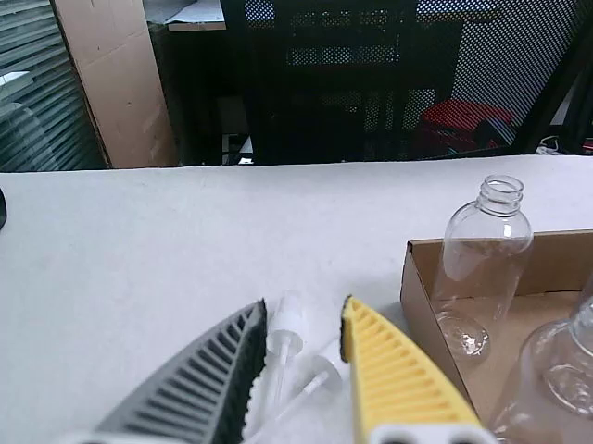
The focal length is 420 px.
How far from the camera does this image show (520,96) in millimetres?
593

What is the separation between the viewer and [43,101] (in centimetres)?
98.2

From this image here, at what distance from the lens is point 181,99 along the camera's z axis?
1.64m

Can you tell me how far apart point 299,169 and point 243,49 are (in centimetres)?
21.9

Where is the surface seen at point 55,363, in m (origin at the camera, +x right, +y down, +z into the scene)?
(-0.165, 0.095, 0.286)

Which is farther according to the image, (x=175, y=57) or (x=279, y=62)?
(x=175, y=57)

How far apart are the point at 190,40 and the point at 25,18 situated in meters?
0.86

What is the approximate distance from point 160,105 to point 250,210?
1149mm

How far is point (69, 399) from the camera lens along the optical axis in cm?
26.4

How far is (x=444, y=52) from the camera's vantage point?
0.55 meters

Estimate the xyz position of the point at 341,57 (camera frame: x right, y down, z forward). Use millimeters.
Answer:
(60, -227, 573)

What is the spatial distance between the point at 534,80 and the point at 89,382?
625 mm

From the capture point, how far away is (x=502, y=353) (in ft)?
0.88

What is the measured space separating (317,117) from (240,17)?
0.17m

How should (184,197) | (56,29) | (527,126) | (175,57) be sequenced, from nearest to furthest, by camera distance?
1. (184,197)
2. (527,126)
3. (56,29)
4. (175,57)

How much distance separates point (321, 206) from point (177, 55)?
139.0 cm

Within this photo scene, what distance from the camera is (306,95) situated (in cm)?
61.2

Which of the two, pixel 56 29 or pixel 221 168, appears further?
pixel 56 29

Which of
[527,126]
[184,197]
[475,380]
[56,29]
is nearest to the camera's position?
[475,380]

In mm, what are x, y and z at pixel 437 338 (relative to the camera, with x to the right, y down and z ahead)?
(77, 63, 231)

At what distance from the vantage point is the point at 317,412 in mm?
249

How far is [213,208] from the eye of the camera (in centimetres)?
43.1

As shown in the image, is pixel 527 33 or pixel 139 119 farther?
pixel 139 119
